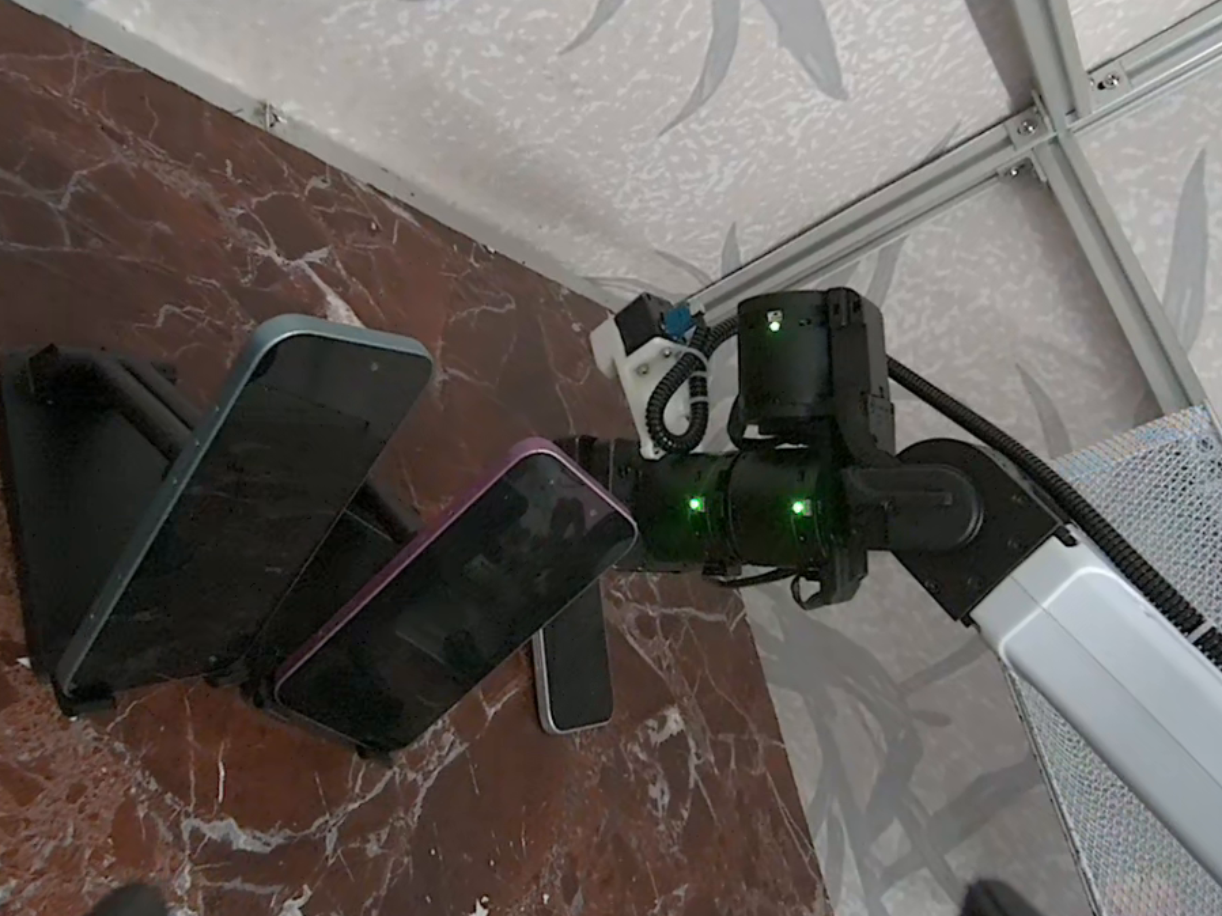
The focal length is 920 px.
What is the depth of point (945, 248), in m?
0.813
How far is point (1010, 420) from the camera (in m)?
0.760
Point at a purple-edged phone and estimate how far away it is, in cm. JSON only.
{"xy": [529, 538], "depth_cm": 35.1}
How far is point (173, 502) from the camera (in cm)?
26.7
